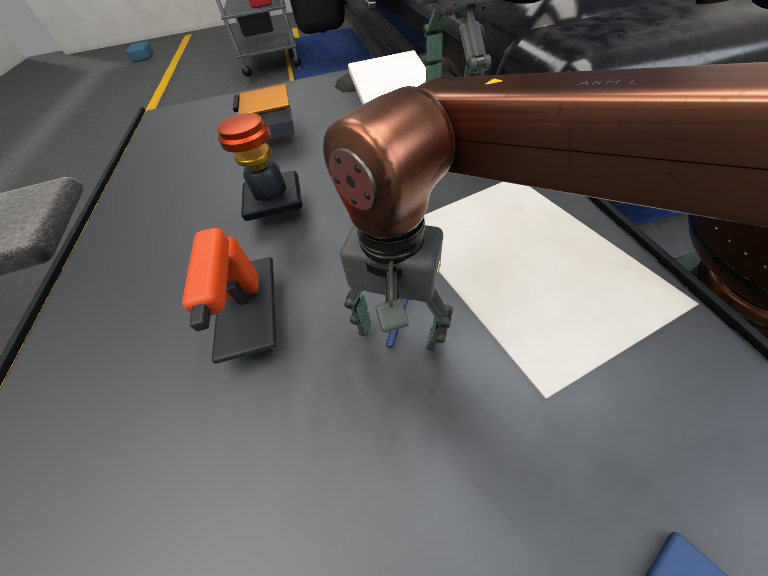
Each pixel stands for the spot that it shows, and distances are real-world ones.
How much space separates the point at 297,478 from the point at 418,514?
142 mm

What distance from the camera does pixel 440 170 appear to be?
23.6 centimetres

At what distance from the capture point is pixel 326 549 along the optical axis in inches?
12.61

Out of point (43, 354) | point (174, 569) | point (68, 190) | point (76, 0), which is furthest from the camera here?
point (76, 0)

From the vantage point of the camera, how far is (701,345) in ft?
1.344

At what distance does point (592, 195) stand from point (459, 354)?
0.285 metres

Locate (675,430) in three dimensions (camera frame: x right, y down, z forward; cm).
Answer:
(33.3, 16.3, 35.4)

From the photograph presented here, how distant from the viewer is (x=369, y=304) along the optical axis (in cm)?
50.0

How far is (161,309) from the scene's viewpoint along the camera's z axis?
536 mm

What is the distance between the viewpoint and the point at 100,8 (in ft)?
14.778

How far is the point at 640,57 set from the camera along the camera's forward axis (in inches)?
28.08

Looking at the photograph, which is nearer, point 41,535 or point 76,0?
point 41,535

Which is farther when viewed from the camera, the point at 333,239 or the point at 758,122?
the point at 333,239

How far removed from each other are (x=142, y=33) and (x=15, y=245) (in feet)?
19.369

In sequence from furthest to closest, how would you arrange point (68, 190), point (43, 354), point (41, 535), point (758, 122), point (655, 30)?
point (68, 190), point (655, 30), point (43, 354), point (41, 535), point (758, 122)

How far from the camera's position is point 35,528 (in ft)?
1.169

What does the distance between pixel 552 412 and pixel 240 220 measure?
657 millimetres

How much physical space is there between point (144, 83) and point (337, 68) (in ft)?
7.650

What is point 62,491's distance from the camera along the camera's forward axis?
377 millimetres

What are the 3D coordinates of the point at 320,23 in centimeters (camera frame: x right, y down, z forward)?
(-61.9, -257.7, 302.5)

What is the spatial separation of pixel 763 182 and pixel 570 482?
324 millimetres

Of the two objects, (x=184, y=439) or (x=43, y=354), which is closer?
(x=184, y=439)

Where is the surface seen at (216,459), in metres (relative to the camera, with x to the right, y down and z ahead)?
(-0.206, 0.211, 0.382)
